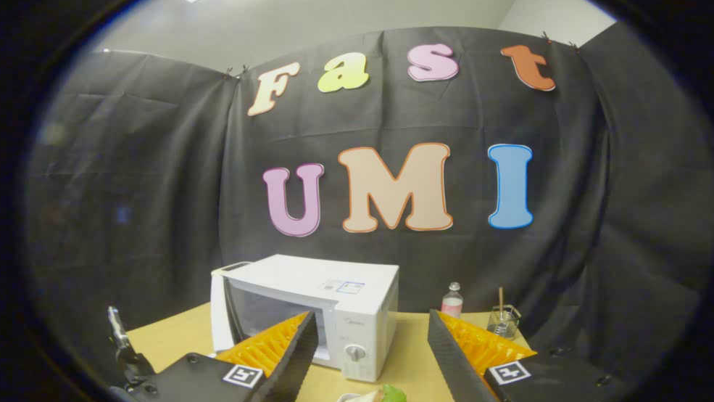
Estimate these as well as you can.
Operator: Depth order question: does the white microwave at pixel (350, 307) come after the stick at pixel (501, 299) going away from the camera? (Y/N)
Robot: N
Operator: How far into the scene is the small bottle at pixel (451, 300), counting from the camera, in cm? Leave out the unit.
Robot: 54.9
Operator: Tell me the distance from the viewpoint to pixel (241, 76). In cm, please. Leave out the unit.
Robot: 104.6
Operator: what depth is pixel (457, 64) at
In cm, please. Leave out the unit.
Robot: 66.6
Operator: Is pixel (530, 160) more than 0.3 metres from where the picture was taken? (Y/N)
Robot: Y
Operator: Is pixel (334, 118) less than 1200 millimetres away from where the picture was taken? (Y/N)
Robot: Y
